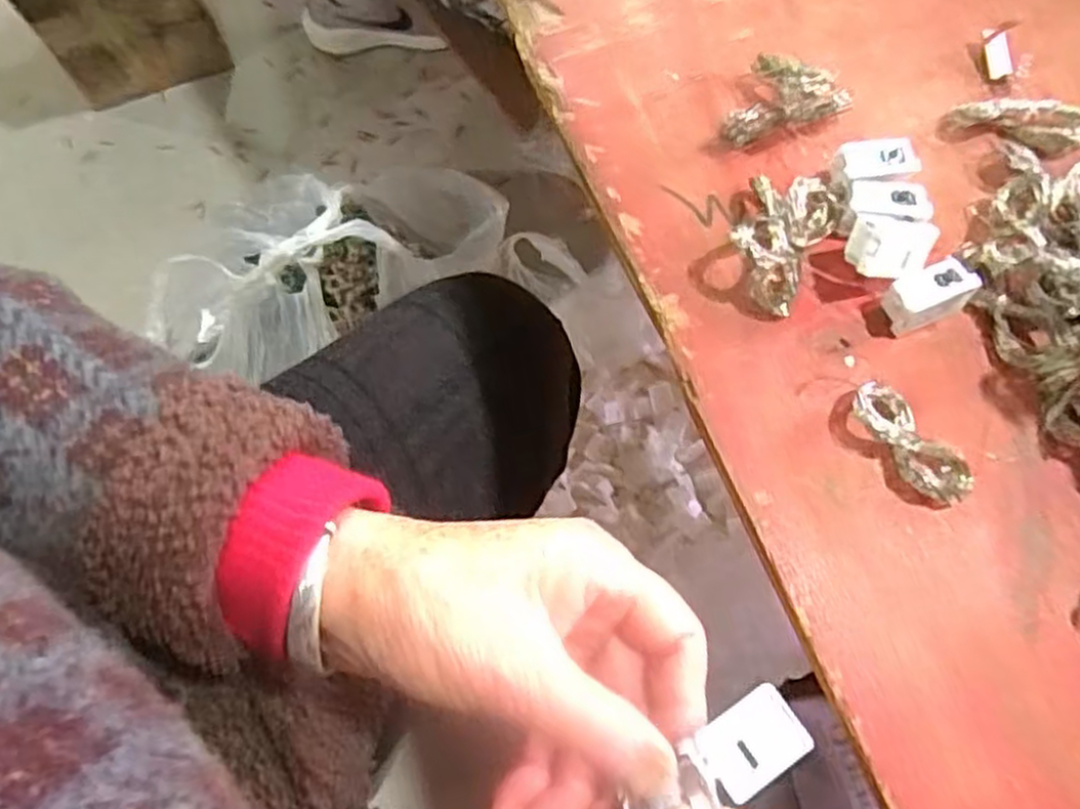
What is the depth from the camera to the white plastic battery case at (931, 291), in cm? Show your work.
Edge pixels: (885, 315), (978, 274)
Actual size across the line of sight ≈ 3.5 cm
Size in the image = √((978 - 885)² + (315 - 274)²) = 102 px
Focal length ≈ 780 px
Depth = focal length × actual size / size in the image = 780 × 3.5 / 102 = 26.8 cm
